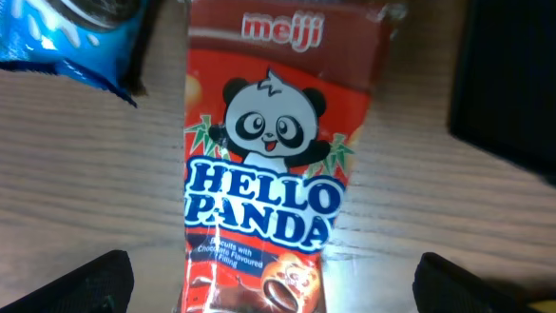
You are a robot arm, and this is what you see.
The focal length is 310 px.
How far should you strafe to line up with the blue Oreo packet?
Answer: left 6.5 cm
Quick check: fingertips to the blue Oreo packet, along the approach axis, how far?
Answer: 3.5 cm
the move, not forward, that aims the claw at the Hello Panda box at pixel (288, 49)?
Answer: right 0.6 cm, then up 6.1 cm
